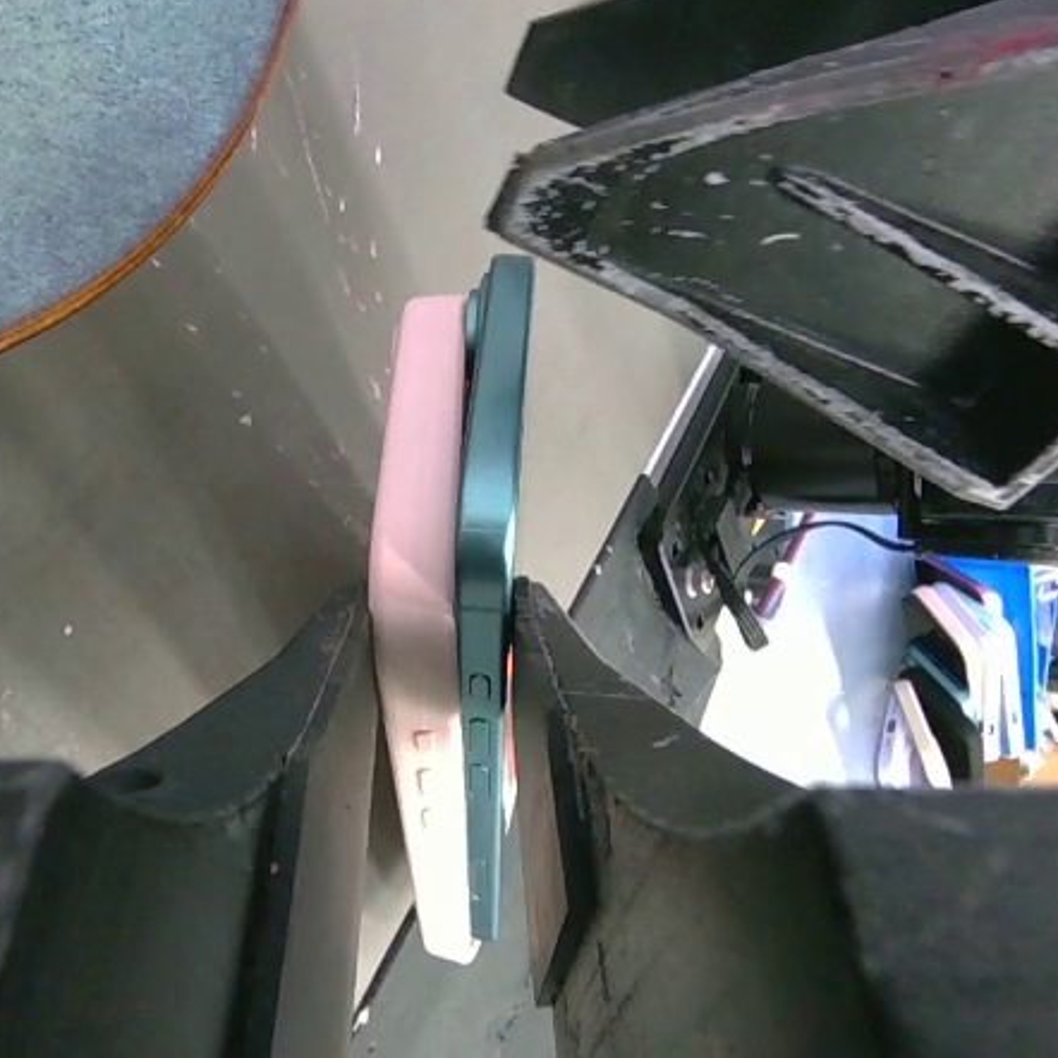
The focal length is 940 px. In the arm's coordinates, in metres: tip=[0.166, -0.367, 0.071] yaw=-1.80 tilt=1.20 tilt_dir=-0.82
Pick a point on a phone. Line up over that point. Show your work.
Phone: pixel (496, 460)
Going straight down, the gripper lands at: (205, 586)
Gap right in the picture ≈ -0.017 m, after correcting for the viewing angle (in raw pixels, the point is right of the landing spot)
Gap up in the picture ≈ 0.022 m
Picture right, in the arm's axes = (cos(yaw), sin(yaw)) = (cos(-1.80), sin(-1.80)) = (-0.227, -0.974)
Picture up, in the arm's axes = (-sin(yaw), cos(yaw)) = (0.974, -0.227)
Move = gap right × picture right + gap up × picture up = -0.017 × (-0.227, -0.974) + 0.022 × (0.974, -0.227) = (0.025, 0.012) m
Target = tip + move = (0.166, -0.367) + (0.025, 0.012) = (0.191, -0.355) m
Length of the move = √(0.025² + 0.012²) = 0.028 m
Already lined up (within 0.02 m)? 0.028 ≥ 0.02, so no
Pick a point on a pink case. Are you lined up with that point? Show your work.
Pink case: pixel (420, 460)
Going straight down, the gripper lands at: (205, 586)
Gap right in the picture ≈ -0.019 m, after correcting for the viewing angle (in raw pixels, the point is right of the landing spot)
Gap up in the picture ≈ 0.022 m
Picture right, in the arm's axes = (cos(yaw), sin(yaw)) = (cos(-1.80), sin(-1.80)) = (-0.227, -0.974)
Picture up, in the arm's axes = (-sin(yaw), cos(yaw)) = (0.974, -0.227)
Move = gap right × picture right + gap up × picture up = -0.019 × (-0.227, -0.974) + 0.022 × (0.974, -0.227) = (0.026, 0.014) m
Target = tip + move = (0.166, -0.367) + (0.026, 0.014) = (0.192, -0.353) m
Length of the move = √(0.026² + 0.014²) = 0.030 m
Lined up (within 0.02 m)? 0.030 ≥ 0.02, so no
